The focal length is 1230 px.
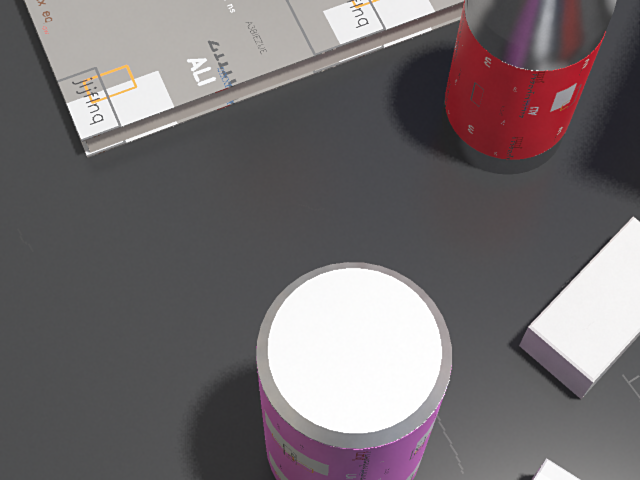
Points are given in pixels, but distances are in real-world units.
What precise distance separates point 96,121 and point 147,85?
0.030 m

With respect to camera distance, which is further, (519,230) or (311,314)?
(519,230)

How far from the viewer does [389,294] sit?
16.41 inches

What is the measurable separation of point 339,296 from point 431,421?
53mm

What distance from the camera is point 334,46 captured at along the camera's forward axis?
0.582 meters

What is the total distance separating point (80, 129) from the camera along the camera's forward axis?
0.562m

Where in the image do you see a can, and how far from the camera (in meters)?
(351, 374), 0.405 meters

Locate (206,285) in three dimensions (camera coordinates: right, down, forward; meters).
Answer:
(-0.051, 0.020, 0.549)

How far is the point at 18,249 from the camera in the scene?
55.5 centimetres

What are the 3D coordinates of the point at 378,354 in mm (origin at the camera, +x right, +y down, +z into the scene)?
(19, 38, 408)

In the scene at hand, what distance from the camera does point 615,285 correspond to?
1.716 feet

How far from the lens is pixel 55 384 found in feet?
1.736

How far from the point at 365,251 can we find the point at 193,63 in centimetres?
12.1

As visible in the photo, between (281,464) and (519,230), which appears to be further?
(519,230)

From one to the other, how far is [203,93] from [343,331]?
7.77 inches

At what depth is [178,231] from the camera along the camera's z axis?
559 mm

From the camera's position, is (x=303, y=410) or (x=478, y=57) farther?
(x=478, y=57)

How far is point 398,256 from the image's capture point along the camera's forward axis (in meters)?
0.556
